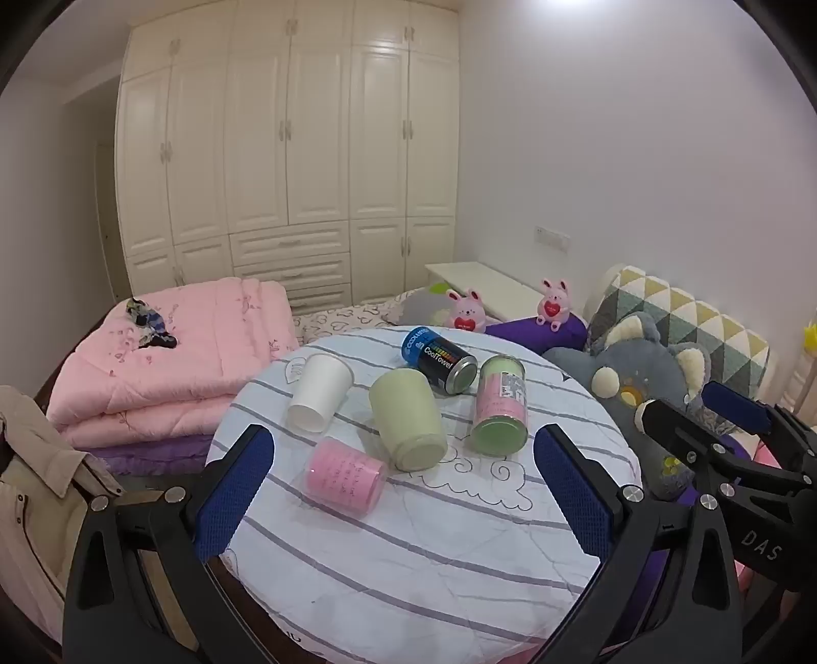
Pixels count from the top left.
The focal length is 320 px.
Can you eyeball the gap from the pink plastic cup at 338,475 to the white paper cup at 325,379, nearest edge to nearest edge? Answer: ~0.066 m
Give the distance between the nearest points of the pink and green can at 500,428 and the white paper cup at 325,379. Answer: ~0.159 m
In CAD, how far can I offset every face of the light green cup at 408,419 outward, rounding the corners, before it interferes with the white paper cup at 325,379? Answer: ~0.042 m
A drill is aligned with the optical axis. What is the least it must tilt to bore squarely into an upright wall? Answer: ~27°
